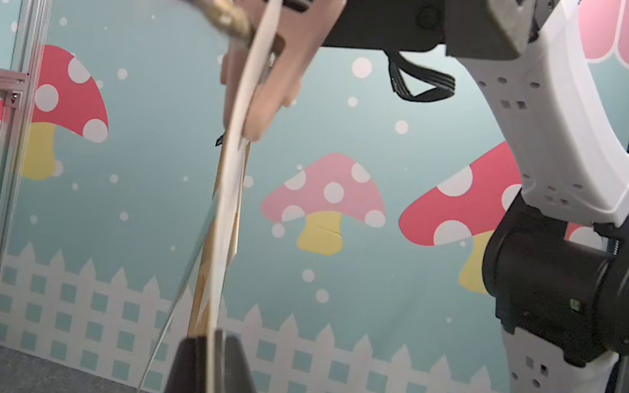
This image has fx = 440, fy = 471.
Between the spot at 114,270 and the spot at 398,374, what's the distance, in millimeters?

498 mm

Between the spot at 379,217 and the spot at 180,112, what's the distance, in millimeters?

367 mm

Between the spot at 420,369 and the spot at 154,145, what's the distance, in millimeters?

550 mm

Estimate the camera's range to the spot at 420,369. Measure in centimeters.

82.1 cm

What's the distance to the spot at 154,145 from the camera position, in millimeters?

719 mm

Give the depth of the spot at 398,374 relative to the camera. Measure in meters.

0.820 m

